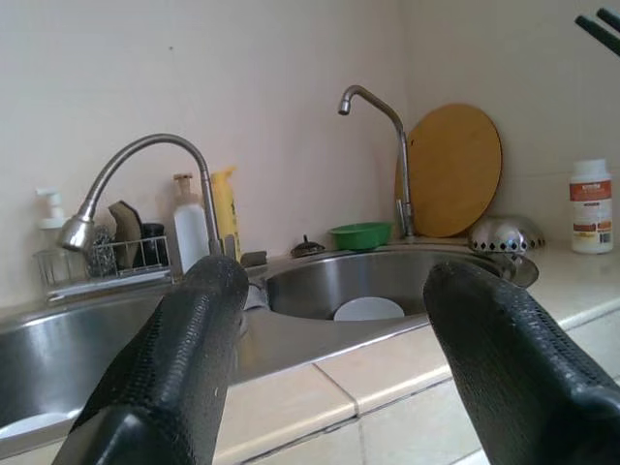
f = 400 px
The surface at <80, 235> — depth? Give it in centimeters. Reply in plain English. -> The camera sees the surface at <80, 235> at a depth of 48.1 centimeters.
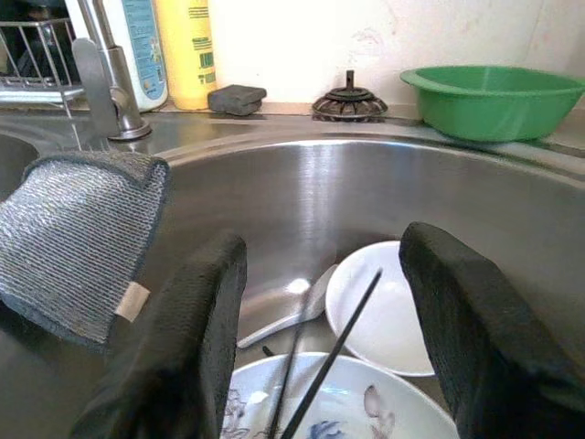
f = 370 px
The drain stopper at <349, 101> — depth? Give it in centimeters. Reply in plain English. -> The camera sees the drain stopper at <349, 101> at a depth of 36.6 centimeters.
